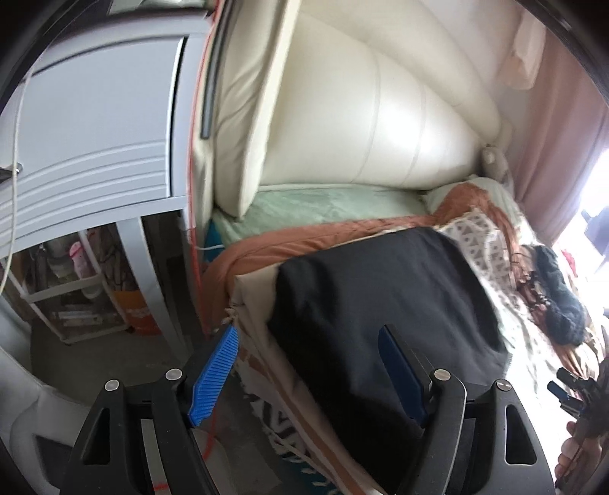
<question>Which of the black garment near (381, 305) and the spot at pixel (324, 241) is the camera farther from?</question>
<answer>That would be the spot at pixel (324, 241).</answer>
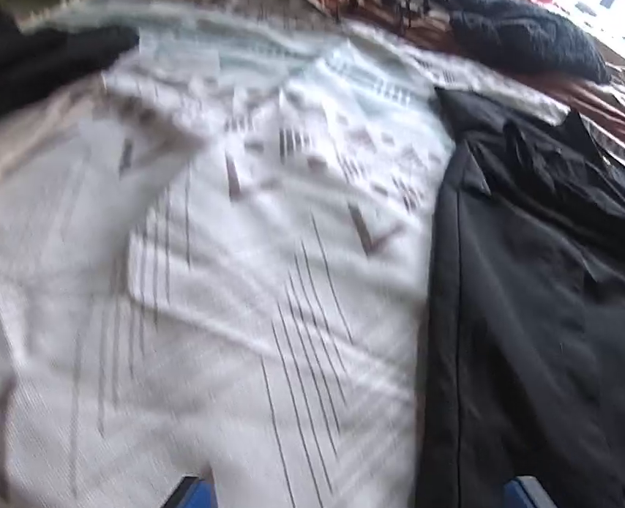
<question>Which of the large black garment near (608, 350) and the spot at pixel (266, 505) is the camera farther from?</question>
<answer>That would be the large black garment near (608, 350).</answer>
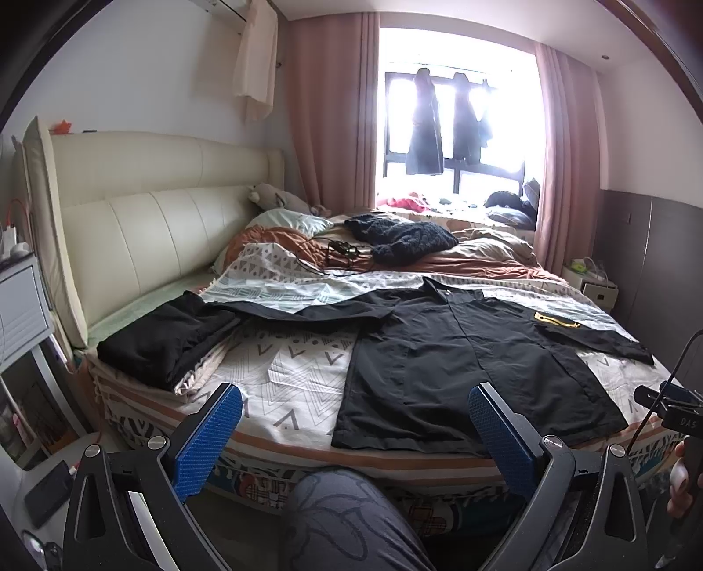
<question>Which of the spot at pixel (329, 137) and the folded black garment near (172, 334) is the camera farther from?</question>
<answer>That would be the spot at pixel (329, 137).</answer>
